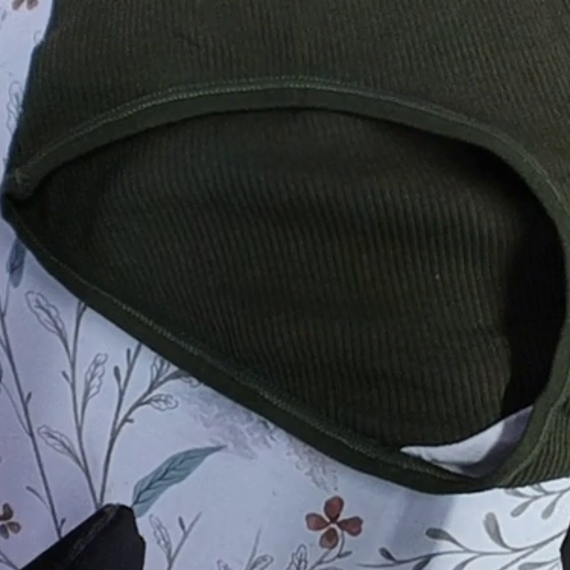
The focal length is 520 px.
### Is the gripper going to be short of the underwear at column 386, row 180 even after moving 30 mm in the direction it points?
yes

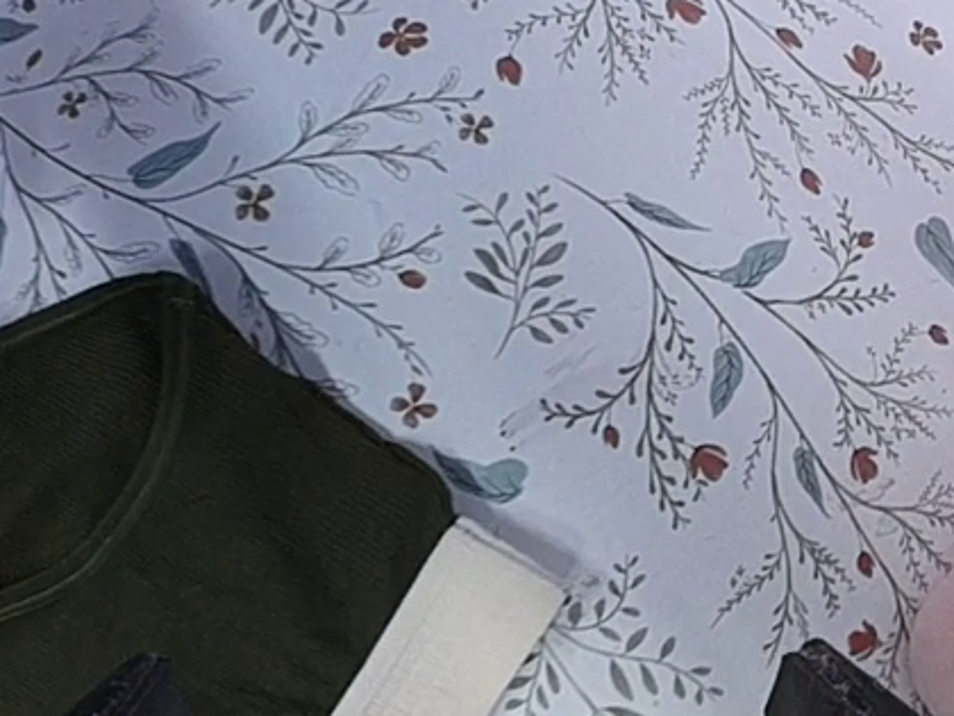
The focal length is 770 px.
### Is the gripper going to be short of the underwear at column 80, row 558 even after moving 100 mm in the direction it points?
no

